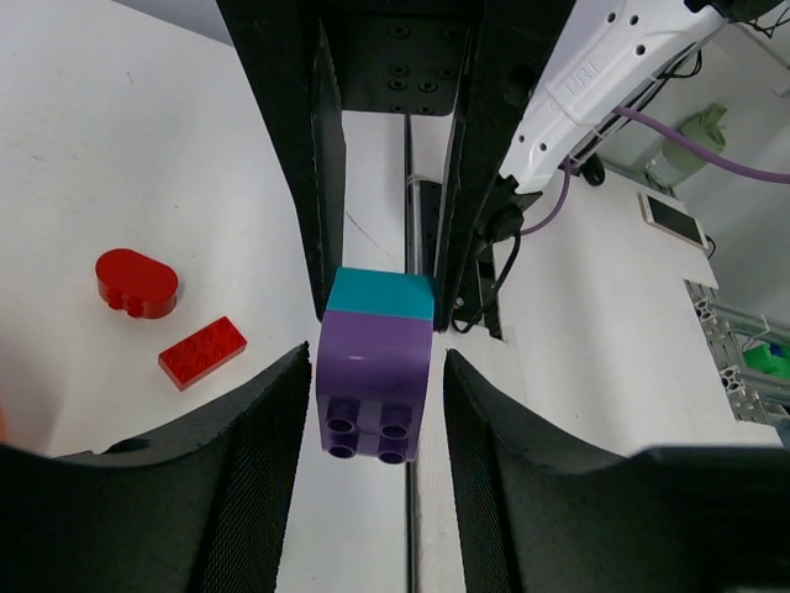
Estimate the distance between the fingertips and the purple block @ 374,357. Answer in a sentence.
The purple block @ 374,357 is 1.7 cm away.

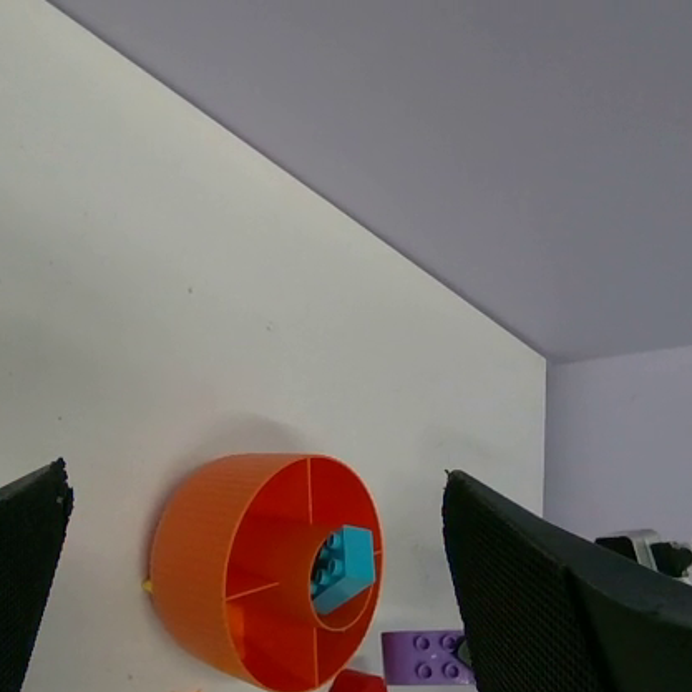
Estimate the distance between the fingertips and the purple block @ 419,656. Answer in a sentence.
The purple block @ 419,656 is 30.0 cm away.

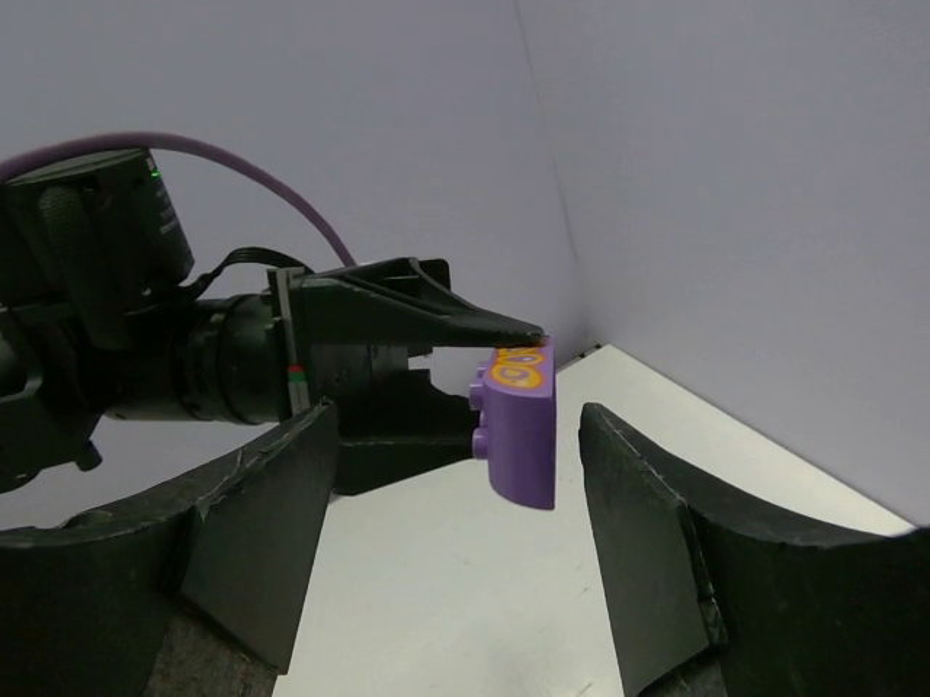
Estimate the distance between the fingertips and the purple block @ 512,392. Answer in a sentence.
The purple block @ 512,392 is 1.6 cm away.

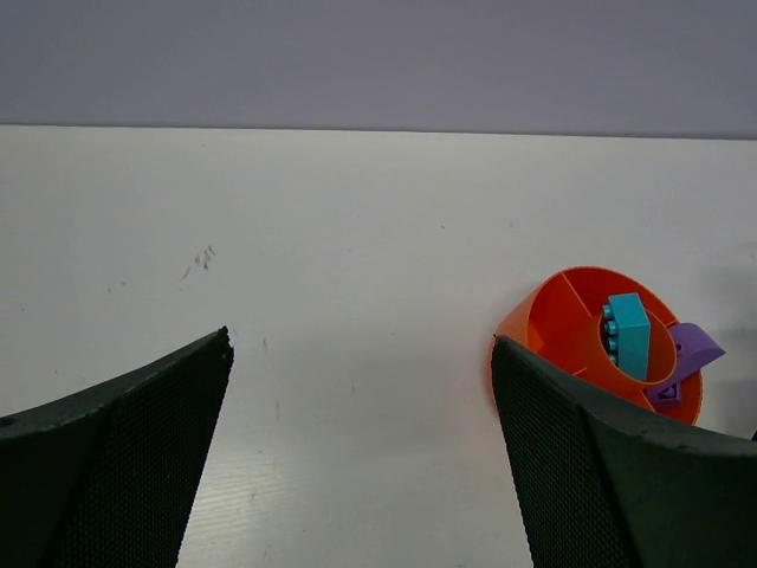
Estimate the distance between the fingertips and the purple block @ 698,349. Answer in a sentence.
The purple block @ 698,349 is 30.7 cm away.

